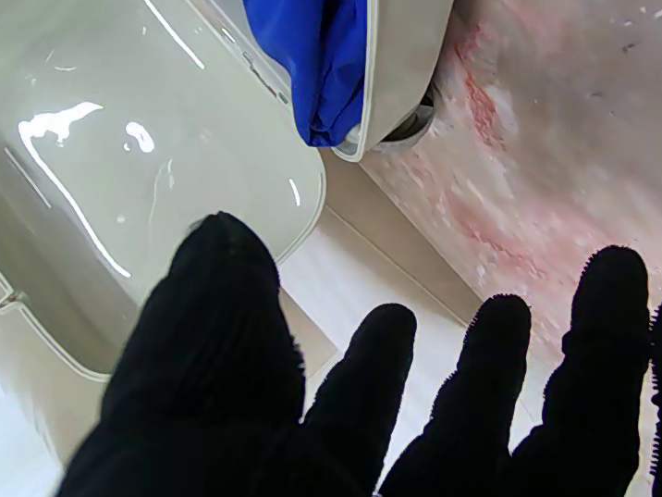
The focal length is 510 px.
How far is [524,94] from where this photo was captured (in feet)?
0.71

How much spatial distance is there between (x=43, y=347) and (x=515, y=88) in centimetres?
42.7

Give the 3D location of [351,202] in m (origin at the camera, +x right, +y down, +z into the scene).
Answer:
(0.023, -0.048, 0.518)

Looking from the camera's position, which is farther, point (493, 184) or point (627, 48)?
point (493, 184)

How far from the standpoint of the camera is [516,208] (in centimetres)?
28.1

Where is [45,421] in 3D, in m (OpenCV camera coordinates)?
(-0.231, 0.141, 0.442)

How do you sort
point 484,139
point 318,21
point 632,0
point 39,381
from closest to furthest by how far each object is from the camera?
point 632,0, point 318,21, point 484,139, point 39,381

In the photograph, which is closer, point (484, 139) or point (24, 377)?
point (484, 139)

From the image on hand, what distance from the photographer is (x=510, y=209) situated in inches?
11.38

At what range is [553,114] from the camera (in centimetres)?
21.0

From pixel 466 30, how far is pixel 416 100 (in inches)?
1.50

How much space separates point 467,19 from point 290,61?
0.274 feet

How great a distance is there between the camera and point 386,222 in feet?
1.68

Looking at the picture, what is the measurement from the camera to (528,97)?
0.710 feet

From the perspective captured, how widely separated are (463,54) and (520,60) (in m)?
0.04

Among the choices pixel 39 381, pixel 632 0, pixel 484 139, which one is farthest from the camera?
pixel 39 381

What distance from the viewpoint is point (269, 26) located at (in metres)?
0.23

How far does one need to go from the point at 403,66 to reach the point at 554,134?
0.08m

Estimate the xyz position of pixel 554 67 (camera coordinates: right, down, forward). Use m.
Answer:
(0.090, -0.073, 0.193)

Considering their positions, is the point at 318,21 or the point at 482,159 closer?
the point at 318,21

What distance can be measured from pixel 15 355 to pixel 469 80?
431 millimetres

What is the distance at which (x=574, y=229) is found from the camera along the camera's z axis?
248 mm

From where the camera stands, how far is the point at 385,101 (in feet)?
0.68
